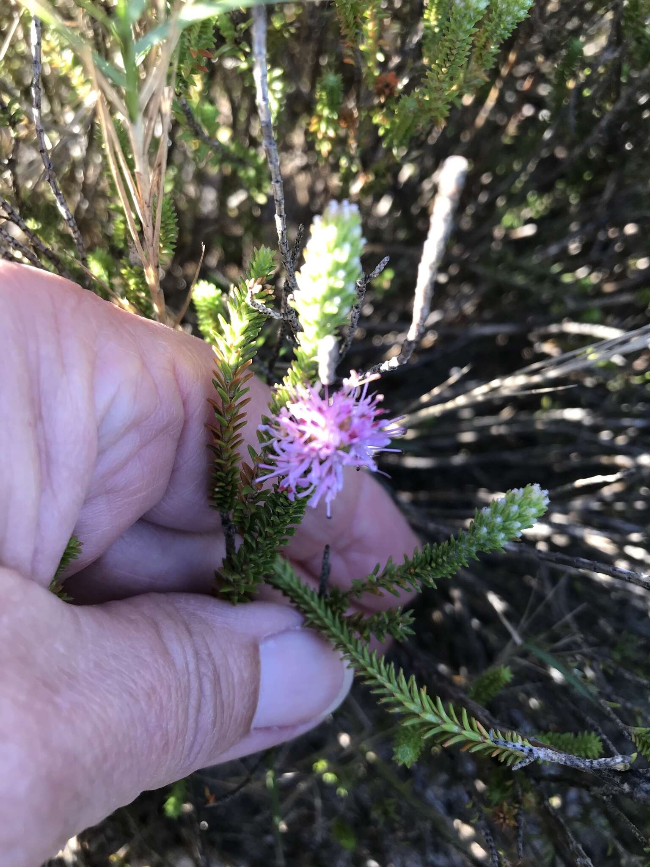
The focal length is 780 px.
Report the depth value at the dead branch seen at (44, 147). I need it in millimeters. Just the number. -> 152
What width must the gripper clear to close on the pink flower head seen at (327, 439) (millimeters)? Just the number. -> 18
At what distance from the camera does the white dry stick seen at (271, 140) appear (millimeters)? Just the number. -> 127
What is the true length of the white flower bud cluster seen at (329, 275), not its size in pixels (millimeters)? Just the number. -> 23
